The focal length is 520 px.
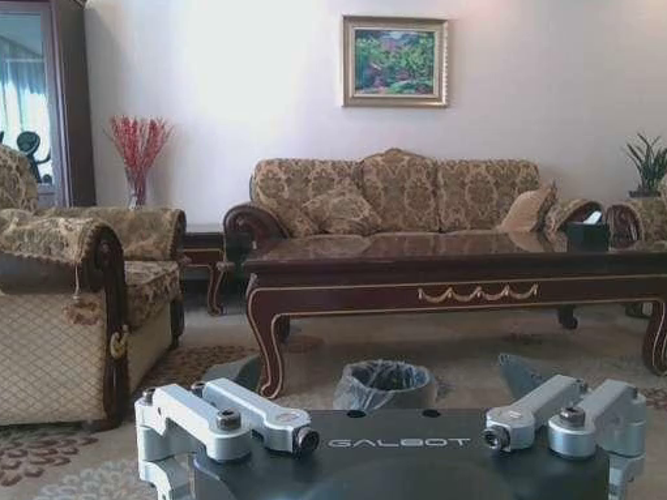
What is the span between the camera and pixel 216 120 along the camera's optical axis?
376.1 cm

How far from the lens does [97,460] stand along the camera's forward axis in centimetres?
147.0

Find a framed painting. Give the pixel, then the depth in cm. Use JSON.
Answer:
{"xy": [393, 62], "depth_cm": 377.9}

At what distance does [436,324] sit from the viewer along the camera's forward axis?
278.5 cm

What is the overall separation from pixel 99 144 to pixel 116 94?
372 millimetres

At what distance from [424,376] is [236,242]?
1878mm

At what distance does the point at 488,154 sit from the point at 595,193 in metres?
0.912

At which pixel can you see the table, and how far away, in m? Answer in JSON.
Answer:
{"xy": [465, 274], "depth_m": 1.859}

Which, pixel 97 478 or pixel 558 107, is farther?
pixel 558 107

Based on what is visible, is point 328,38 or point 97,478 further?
point 328,38

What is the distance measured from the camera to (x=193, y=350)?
95.94 inches

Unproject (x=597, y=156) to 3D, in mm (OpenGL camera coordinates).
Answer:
(2082, 742, -3955)

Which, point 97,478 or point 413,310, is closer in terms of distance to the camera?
point 97,478

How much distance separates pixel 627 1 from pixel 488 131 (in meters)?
1.486

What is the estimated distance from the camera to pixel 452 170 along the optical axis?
362.6 cm

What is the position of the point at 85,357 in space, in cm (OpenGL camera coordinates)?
(-74.9, -32.4, -158.6)

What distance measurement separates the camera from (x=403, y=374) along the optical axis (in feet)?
4.765

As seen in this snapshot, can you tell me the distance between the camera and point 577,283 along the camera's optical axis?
1896 millimetres

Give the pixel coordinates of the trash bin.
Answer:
[383, 384]

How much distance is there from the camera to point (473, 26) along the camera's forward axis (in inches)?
149.52
